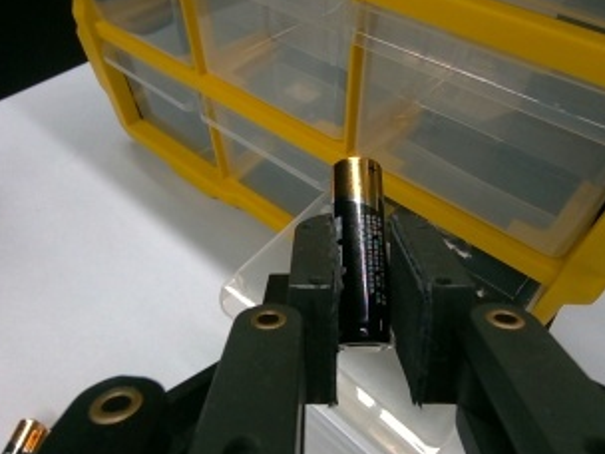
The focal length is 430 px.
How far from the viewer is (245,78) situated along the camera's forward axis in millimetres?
262

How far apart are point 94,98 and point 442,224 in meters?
0.422

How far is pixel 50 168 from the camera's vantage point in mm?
412

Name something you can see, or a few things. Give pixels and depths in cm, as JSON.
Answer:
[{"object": "drawer", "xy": [249, 273], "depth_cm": 21.3}, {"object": "black AA battery", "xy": [363, 251], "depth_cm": 8.7}]

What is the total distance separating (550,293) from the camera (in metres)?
0.184

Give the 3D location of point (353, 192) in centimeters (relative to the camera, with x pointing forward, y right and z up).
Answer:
(9.3, 1.1, 0.7)

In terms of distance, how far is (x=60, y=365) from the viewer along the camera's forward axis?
292mm

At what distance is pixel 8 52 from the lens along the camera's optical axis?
0.536 m

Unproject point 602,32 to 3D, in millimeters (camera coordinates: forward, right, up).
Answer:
(125, 91, 59)

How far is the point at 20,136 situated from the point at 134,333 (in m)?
0.270

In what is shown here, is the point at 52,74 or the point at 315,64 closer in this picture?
the point at 315,64

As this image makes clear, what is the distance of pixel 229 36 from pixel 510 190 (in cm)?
17.4

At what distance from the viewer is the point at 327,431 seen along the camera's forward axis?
257 mm

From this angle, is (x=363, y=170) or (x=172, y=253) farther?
(x=172, y=253)

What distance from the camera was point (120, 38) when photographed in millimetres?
324

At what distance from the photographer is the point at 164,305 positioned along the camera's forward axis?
0.316 meters

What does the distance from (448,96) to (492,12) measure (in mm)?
40

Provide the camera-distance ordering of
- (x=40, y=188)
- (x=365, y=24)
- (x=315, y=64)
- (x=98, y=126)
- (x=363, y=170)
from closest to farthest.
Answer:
(x=363, y=170)
(x=365, y=24)
(x=315, y=64)
(x=40, y=188)
(x=98, y=126)
